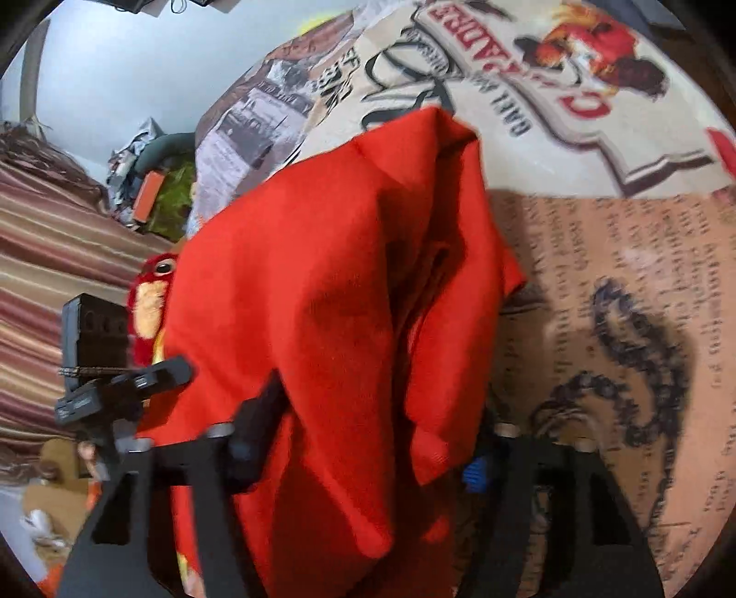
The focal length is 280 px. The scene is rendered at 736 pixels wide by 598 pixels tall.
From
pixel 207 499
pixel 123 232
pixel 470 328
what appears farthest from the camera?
pixel 123 232

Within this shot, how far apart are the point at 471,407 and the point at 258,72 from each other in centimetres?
55.9

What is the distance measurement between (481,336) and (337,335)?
4.4 cm

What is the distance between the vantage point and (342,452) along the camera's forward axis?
0.079 meters

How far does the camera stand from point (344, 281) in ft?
0.269

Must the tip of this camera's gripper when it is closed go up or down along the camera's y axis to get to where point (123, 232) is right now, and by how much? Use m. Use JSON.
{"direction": "up", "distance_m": 0.477}

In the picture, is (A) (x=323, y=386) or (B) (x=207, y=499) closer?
(B) (x=207, y=499)

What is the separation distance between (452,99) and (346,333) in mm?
149

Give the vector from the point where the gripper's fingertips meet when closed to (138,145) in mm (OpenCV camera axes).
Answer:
(-1166, -876, 854)

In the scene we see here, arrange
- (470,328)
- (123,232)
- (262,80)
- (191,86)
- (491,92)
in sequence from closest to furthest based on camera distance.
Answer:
(470,328) < (491,92) < (262,80) < (191,86) < (123,232)

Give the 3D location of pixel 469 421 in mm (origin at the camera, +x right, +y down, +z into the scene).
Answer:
(35, 36, 78)

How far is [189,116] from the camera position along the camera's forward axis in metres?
1.118

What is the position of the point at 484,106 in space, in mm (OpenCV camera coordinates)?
(70, -109, 117)

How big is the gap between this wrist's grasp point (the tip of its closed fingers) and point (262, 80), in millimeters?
495

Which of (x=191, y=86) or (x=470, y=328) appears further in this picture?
(x=191, y=86)

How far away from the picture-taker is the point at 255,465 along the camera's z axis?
0.071m

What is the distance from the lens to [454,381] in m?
0.078

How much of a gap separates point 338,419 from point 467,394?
0.129ft

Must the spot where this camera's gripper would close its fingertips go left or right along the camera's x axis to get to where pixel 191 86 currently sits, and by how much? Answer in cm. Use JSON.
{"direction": "left", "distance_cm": 85.0}

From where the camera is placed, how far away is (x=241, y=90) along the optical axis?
0.356 m

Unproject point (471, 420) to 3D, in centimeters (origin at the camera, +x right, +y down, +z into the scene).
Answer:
(3.5, 3.6, 7.8)

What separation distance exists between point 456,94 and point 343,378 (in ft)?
0.542

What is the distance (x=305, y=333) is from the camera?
0.266 ft

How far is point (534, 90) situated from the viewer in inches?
3.97

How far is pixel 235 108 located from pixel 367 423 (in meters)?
0.502

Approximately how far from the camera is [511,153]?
10.7 centimetres
